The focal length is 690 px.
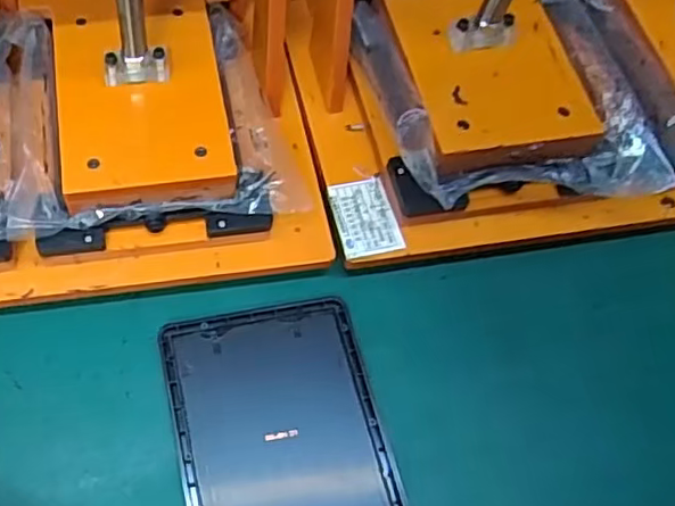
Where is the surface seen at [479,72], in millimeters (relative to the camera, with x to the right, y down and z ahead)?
(85, -114, 474)

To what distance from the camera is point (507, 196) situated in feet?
1.549

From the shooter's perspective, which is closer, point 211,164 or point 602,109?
point 211,164

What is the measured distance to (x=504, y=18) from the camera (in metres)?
0.478

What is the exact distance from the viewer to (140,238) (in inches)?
15.97

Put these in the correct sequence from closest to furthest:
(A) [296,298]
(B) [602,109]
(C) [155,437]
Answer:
(C) [155,437]
(A) [296,298]
(B) [602,109]

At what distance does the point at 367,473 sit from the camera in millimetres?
391

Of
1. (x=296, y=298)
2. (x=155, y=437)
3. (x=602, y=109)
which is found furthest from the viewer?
(x=602, y=109)

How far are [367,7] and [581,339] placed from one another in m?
0.261

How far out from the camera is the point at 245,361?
407mm

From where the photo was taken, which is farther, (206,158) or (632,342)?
(632,342)

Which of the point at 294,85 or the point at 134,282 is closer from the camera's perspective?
the point at 134,282

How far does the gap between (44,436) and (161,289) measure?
0.369 ft

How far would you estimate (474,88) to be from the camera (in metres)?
0.467

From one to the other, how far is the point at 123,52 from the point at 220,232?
123 millimetres

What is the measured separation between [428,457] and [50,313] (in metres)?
0.243

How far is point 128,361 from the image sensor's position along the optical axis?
39.7 cm

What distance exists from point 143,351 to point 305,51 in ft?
0.820

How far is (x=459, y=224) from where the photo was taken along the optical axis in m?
0.461

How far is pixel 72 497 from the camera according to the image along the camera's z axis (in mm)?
357

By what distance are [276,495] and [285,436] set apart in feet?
0.110

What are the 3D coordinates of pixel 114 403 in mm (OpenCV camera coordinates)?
(-132, 89, 386)

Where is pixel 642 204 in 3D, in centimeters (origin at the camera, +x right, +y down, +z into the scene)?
(18.9, -2.9, 49.4)
